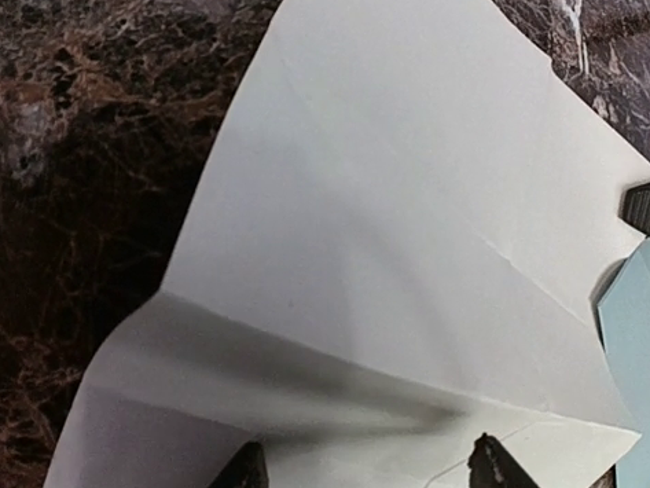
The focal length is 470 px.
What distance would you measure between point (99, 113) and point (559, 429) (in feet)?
0.617

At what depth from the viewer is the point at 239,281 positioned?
0.094 meters

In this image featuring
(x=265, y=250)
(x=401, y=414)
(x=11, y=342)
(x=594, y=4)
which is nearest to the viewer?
(x=11, y=342)

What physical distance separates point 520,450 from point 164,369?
0.128 metres

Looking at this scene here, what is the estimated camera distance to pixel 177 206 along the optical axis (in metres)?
0.089

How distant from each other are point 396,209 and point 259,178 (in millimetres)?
37

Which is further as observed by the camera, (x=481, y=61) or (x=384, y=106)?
(x=481, y=61)

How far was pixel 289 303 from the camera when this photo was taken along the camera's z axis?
9.9 cm

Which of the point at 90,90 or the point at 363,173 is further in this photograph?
the point at 363,173

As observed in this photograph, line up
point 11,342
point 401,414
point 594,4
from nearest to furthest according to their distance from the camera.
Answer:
point 11,342 → point 401,414 → point 594,4

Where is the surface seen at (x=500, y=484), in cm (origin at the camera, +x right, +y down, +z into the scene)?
(3.0, 4.3, 7.2)

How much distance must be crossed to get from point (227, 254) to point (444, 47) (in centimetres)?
8.5

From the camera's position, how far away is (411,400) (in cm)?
11.8

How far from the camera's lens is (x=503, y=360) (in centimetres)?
13.9

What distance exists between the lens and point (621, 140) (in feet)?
0.600

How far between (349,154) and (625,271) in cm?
16.4

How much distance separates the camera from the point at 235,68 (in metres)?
0.094

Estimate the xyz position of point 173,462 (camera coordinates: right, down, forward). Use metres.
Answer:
(-0.032, 0.045, 0.088)

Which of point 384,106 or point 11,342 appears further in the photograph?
point 384,106

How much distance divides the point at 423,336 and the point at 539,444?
0.278ft

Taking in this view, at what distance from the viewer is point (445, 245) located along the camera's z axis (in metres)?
0.124

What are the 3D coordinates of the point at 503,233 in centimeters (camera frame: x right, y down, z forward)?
(5.5, -0.3, 13.9)

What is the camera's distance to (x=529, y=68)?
147mm
